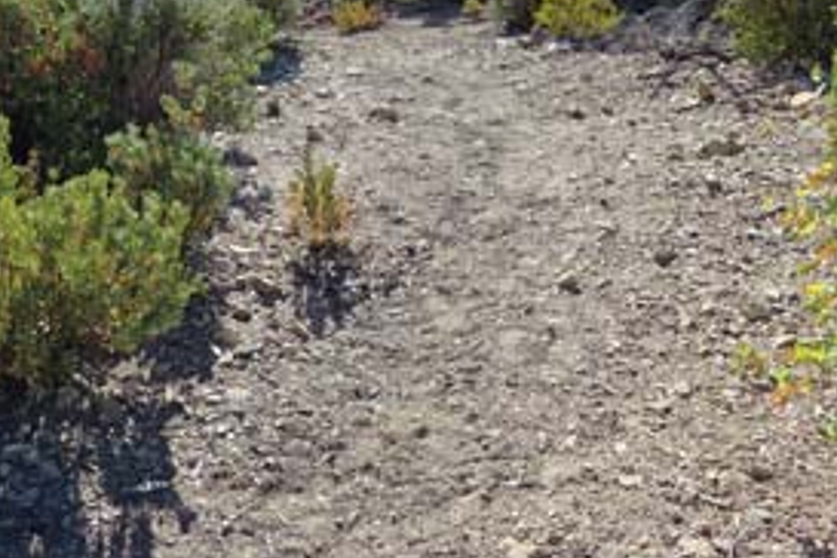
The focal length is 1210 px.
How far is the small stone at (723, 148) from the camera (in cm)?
665.2
